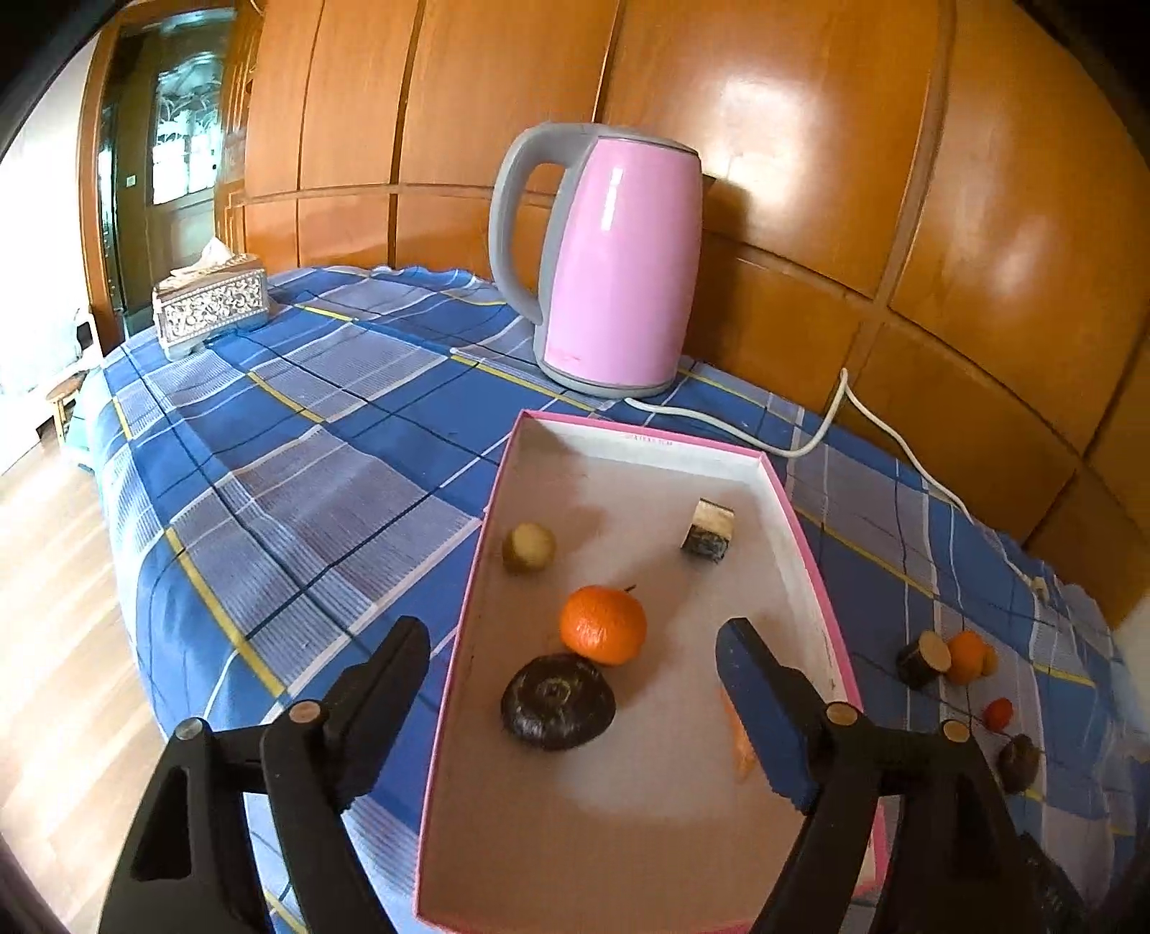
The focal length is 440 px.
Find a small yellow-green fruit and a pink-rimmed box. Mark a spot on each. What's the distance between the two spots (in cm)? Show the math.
Small yellow-green fruit: pixel (528, 547), depth ≈ 22.1 cm
Pink-rimmed box: pixel (777, 489), depth ≈ 28.3 cm
Difference in the image plane ≈ 16.7 cm
Depth difference = 28.3 − 22.1 = 6.2 cm
Distance = √(difference in the image plane² + depth difference²) = √(16.7² + 6.2²) = 17.8 cm
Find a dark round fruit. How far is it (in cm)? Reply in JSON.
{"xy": [557, 701], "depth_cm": 15.9}
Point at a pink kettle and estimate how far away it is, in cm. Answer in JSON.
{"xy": [617, 259], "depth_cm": 31.5}
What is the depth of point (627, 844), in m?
0.14
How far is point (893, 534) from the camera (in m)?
0.32
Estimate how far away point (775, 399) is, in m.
0.46
